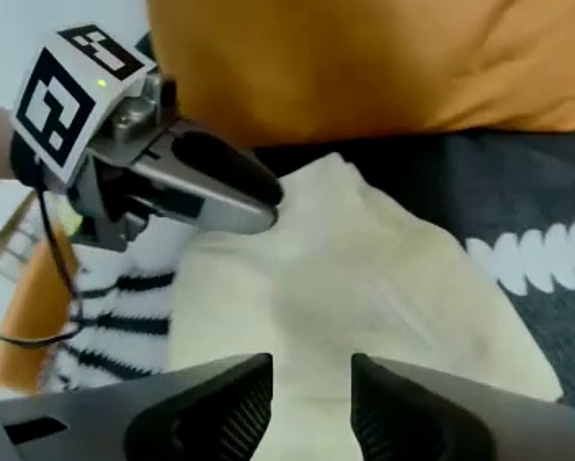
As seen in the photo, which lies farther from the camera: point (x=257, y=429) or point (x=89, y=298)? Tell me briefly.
Farther: point (x=89, y=298)

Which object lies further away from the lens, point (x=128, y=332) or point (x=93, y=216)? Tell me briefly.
point (x=128, y=332)

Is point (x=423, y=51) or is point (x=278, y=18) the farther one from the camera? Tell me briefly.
The farther one is point (x=278, y=18).

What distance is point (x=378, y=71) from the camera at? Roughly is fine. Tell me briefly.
Somewhere near 7 inches.

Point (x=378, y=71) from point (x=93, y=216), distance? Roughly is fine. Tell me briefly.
The distance is about 10 inches.

